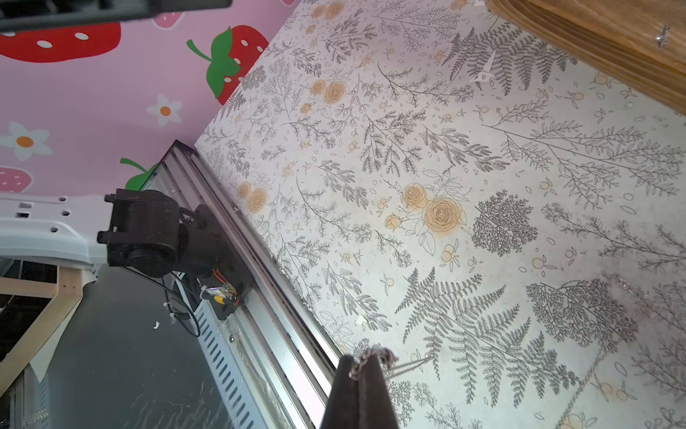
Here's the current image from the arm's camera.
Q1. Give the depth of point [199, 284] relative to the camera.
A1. roughly 42.5 cm

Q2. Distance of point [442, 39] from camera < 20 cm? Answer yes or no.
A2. no

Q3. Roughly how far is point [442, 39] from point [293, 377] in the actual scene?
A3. roughly 45.9 cm

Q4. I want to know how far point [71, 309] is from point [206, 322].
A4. roughly 37.2 cm

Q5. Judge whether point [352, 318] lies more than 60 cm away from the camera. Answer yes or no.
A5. no

